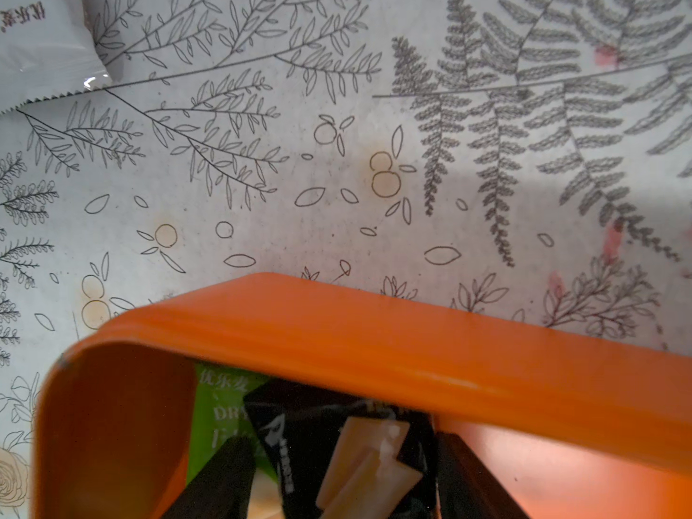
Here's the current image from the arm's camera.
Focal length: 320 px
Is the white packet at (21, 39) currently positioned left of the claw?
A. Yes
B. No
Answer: A
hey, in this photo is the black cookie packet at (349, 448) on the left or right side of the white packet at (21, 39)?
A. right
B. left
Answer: A
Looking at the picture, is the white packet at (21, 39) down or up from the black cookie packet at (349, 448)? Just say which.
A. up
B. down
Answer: A
